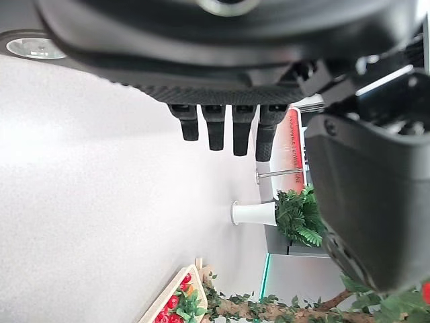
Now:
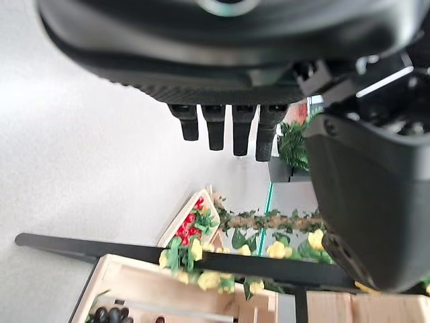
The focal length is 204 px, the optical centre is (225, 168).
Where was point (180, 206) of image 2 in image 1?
[163, 285]
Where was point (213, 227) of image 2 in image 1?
[198, 315]
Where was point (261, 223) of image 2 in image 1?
[256, 313]
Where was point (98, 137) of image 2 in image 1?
[89, 205]
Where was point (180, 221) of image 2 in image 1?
[160, 304]
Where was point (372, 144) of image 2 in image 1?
on the gripper
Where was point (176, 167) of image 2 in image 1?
[166, 237]
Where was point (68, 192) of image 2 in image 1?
[40, 266]
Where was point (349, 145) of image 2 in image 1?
on the gripper
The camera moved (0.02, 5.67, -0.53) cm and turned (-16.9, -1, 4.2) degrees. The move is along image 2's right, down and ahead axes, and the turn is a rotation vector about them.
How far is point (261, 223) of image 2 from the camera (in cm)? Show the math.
Match in image 1: (256, 313)
Lens distortion: small
With the camera's turn undone = (256, 313) rotated by (16.9, 1, -4.2) degrees = (262, 234)
Disparity in y = 234 - 223 = 11 px
Pixels from centre = 234 - 168 = 66 px
Depth = (focal length * move down - pixels from centre * move ahead) / disparity = (204 * 5.67 - 66 * (-0.53)) / 11 = (1156.68 - (-34.98)) / 11 = 1191.66 / 11 = 108.3 cm
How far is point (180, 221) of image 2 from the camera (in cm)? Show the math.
Match in image 1: (160, 304)
Lens distortion: small
With the camera's turn undone = (160, 304) rotated by (16.9, 1, -4.2) degrees = (179, 233)
Disparity in y = 233 - 221 = 12 px
Pixels from centre = 233 - 168 = 65 px
Depth = (focal length * move down - pixels from centre * move ahead) / disparity = (204 * 5.67 - 65 * (-0.53)) / 12 = (1156.68 - (-34.45)) / 12 = 1191.13 / 12 = 99.3 cm
